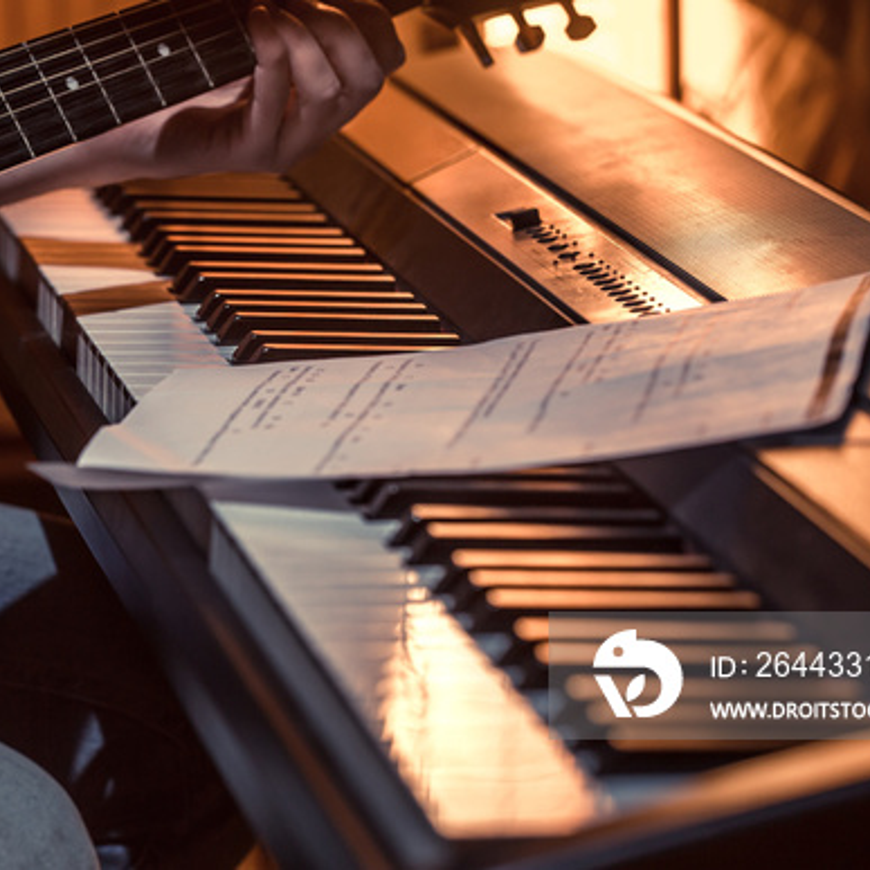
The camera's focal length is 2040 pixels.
Estimate the camera's range to the spot at (86, 102).
Options: 45 cm | 85 cm
Answer: 85 cm
Estimate the camera's range to the black piano key at (596, 601).
Options: 97 cm | 60 cm
Answer: 60 cm
Estimate the camera's range to the spot at (781, 243).
Options: 56 cm | 79 cm
Answer: 79 cm
Estimate the camera's range to the sheet music.
Options: 95 cm | 186 cm | 133 cm | 67 cm
Answer: 67 cm
Estimate the camera's range to the spot at (848, 12).
Options: 87 cm | 158 cm
Answer: 87 cm
Estimate the camera's range to the spot at (408, 689).
Options: 57 cm | 30 cm
Answer: 57 cm
